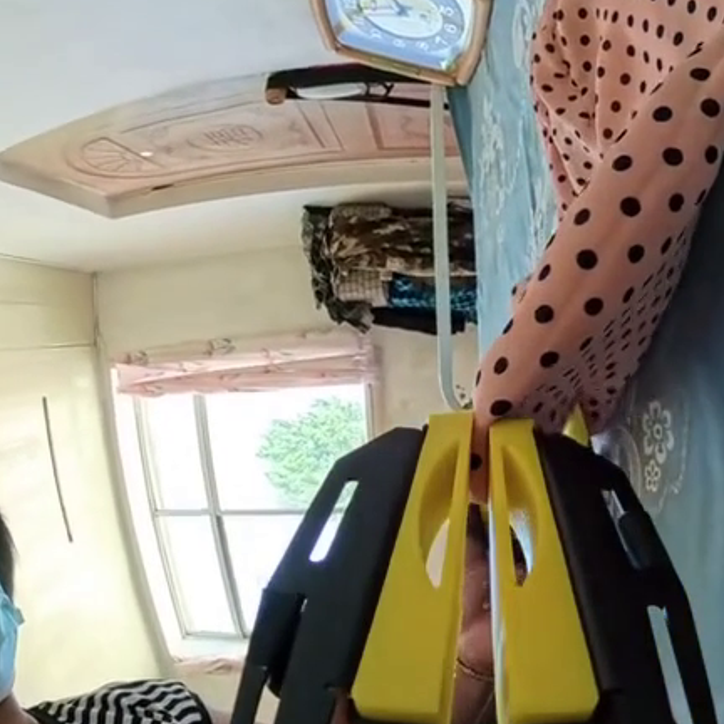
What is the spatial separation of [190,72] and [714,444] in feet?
3.979

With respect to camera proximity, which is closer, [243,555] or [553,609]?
[553,609]

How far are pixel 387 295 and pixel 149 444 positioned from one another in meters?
2.109

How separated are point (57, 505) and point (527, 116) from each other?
10.259ft

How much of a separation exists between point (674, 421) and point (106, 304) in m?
3.370

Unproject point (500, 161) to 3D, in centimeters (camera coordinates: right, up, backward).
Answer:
(18.6, 29.5, -63.4)

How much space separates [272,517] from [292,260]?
167.8 centimetres

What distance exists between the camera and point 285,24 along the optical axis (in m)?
0.825

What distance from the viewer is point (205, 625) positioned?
3.336m

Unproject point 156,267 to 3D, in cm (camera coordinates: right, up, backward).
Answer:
(-130.0, 60.6, -287.3)

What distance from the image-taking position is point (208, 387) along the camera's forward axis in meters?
2.870

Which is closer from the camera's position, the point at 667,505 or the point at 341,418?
the point at 667,505

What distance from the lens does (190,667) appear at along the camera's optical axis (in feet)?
10.021

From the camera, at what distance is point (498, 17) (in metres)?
0.556

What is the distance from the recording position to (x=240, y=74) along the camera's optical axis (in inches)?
39.93

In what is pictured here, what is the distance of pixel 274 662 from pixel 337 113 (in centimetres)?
152.4

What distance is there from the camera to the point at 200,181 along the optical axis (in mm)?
1891

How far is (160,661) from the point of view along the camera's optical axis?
3164mm

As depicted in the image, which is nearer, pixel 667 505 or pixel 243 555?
pixel 667 505

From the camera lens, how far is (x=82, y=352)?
2.881 meters

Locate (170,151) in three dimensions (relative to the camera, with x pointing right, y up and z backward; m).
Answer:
(-0.689, 0.731, -1.540)

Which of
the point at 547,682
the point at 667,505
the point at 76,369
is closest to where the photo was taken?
the point at 547,682

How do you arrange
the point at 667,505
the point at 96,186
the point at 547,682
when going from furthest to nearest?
the point at 96,186 > the point at 667,505 > the point at 547,682
